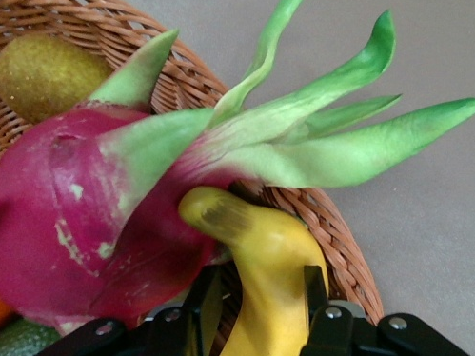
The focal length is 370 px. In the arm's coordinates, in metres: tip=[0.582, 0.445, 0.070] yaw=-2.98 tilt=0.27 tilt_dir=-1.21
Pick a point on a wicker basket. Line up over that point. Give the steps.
Wicker basket: pixel (353, 271)
Where the gripper would land: (261, 305)
Offset right in the picture ≈ 0.043 m
Offset up in the picture ≈ 0.013 m
Picture right, in the arm's axes = (cos(yaw), sin(yaw)) = (cos(-2.98), sin(-2.98)) = (-0.987, -0.161)
Picture up, in the arm's axes = (-sin(yaw), cos(yaw)) = (0.161, -0.987)
Move = offset right × picture right + offset up × picture up = 0.043 × (-0.987, -0.161) + 0.013 × (0.161, -0.987) = (-0.040, -0.020) m
Goal = tip + move = (0.582, 0.445) + (-0.040, -0.020) = (0.542, 0.425) m
Distance to move = √((-0.040)² + (-0.020)²) = 0.045 m
Already lined up (within 0.02 m)? 0.045 ≥ 0.02, so no
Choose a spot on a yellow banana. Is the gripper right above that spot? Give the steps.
Yellow banana: pixel (265, 275)
Where the gripper would land: (261, 305)
Offset right in the picture ≈ 0.004 m
Offset up in the picture ≈ 0.016 m
Picture right, in the arm's axes = (cos(yaw), sin(yaw)) = (cos(-2.98), sin(-2.98)) = (-0.987, -0.161)
Picture up, in the arm's axes = (-sin(yaw), cos(yaw)) = (0.161, -0.987)
Move = offset right × picture right + offset up × picture up = 0.004 × (-0.987, -0.161) + 0.016 × (0.161, -0.987) = (-0.001, -0.016) m
Goal = tip + move = (0.582, 0.445) + (-0.001, -0.016) = (0.581, 0.429) m
Distance to move = √((-0.001)² + (-0.016)²) = 0.016 m
Lined up (within 0.02 m)? 0.016 < 0.02, so yes
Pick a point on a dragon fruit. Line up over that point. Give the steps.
Dragon fruit: pixel (64, 217)
Where the gripper would land: (261, 305)
Offset right in the picture ≈ -0.069 m
Offset up in the picture ≈ 0.040 m
Picture right, in the arm's axes = (cos(yaw), sin(yaw)) = (cos(-2.98), sin(-2.98)) = (-0.987, -0.161)
Picture up, in the arm's axes = (-sin(yaw), cos(yaw)) = (0.161, -0.987)
Move = offset right × picture right + offset up × picture up = -0.069 × (-0.987, -0.161) + 0.040 × (0.161, -0.987) = (0.075, -0.028) m
Goal = tip + move = (0.582, 0.445) + (0.075, -0.028) = (0.657, 0.417) m
Distance to move = √(0.075² + (-0.028)²) = 0.080 m
Already lined up (within 0.02 m)? 0.080 ≥ 0.02, so no
